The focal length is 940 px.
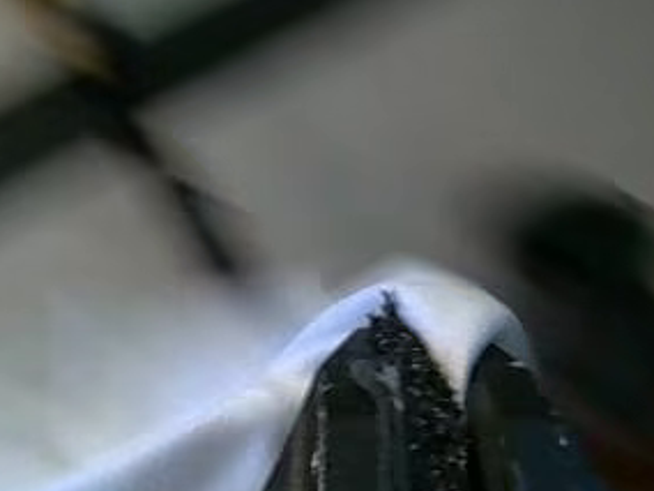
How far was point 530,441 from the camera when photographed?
8.3 centimetres

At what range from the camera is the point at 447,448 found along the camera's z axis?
0.083 m

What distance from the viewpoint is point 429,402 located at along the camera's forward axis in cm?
8.8

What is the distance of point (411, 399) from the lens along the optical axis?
88mm

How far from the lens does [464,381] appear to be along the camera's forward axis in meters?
0.092

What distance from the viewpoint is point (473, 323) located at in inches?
4.20

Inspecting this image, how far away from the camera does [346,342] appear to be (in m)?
0.094
